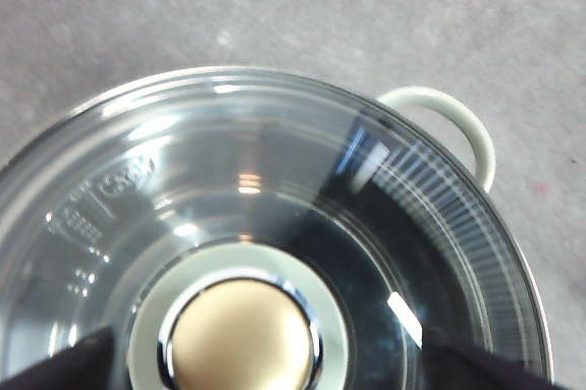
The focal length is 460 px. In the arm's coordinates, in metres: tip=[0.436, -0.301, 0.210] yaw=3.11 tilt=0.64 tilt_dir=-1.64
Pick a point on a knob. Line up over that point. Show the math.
Knob: at (240, 351)
Spot straight below the gripper: (267, 338)
Gap right in the picture ~ -0.008 m
Gap up in the picture ~ -0.003 m
Picture right, in the arm's axes = (cos(yaw), sin(yaw)) = (cos(3.11), sin(3.11)) = (-1.000, 0.032)
Picture up, in the arm's axes = (-sin(yaw), cos(yaw)) = (-0.032, -1.000)
Move = gap right * picture right + gap up * picture up = -0.008 * (-1.000, 0.032) + (-0.003) * (-0.032, -1.000) = (0.008, 0.003) m
Goal = tip + move = (0.436, -0.301) + (0.008, 0.003) = (0.444, -0.298) m
Length of the move = sqrt(0.008**2 + 0.003**2) = 0.009 m
Lined up before moving (within 0.02 m)? 0.009 < 0.02, so yes
